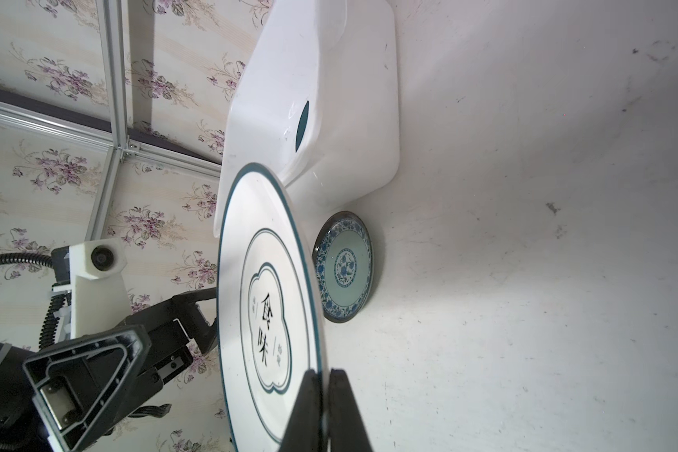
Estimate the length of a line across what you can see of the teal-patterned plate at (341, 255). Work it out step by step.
Real span ≈ 14.7 cm
Opposite edges: (334, 214), (354, 314)
Span in the image = sqrt((354 - 334)^2 + (314 - 214)^2) = 102 px
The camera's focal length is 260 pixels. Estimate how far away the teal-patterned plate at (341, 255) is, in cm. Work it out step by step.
Distance = focal length * real span / span in the image = 260 * 14.7 / 102 = 37.5 cm
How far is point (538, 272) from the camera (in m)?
0.20
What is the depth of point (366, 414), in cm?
32.3
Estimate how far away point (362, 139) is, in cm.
28.9
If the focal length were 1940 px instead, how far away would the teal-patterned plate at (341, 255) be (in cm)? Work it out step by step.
Distance = focal length * real span / span in the image = 1940 * 14.7 / 102 = 279.6 cm
